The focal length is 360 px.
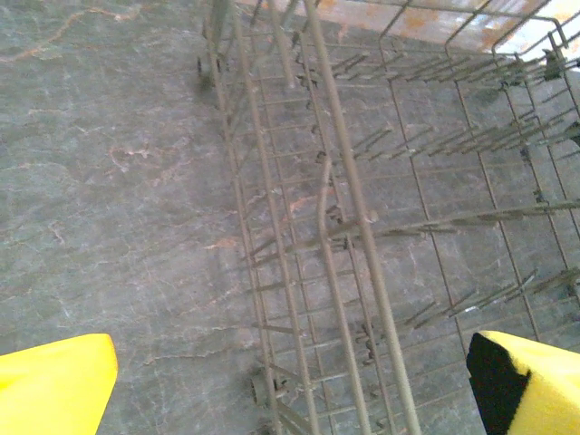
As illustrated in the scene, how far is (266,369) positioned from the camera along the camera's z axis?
0.335 metres

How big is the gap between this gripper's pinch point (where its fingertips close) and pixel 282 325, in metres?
0.277

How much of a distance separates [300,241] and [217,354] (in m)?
0.142

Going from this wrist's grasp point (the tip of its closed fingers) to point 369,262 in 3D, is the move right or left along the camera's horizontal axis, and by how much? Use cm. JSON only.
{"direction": "right", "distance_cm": 3.2}

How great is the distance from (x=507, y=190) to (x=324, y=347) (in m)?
0.360

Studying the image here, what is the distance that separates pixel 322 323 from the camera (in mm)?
375

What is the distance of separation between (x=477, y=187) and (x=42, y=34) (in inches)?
21.75

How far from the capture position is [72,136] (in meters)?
0.345

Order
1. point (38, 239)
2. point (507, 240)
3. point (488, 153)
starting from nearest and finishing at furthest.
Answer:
point (38, 239)
point (507, 240)
point (488, 153)

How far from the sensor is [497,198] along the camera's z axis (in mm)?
501

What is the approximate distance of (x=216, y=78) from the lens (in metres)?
0.400

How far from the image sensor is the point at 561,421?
63 millimetres

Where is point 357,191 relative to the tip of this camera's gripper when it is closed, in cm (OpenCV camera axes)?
(2.8, -4.5, 4.9)

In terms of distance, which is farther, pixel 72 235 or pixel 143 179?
pixel 143 179

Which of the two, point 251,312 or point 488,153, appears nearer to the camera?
point 251,312

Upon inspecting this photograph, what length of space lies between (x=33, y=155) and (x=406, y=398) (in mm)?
366

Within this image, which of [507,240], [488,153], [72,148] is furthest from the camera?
[488,153]

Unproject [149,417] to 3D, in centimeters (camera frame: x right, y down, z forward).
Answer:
(-11.8, 17.2, 30.5)

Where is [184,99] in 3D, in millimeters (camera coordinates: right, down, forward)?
(-112, -132, 392)

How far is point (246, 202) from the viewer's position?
383 millimetres

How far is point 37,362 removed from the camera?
2.92 inches

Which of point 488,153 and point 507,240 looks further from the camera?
point 488,153

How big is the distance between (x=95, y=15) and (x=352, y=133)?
32.1 centimetres

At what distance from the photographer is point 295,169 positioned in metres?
0.412

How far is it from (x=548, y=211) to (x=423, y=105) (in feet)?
0.803

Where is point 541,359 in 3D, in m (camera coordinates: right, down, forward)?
(0.053, 0.029, 0.073)

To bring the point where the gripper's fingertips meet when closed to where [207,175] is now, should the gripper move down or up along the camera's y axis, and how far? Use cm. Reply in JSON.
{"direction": "up", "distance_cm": 8.0}
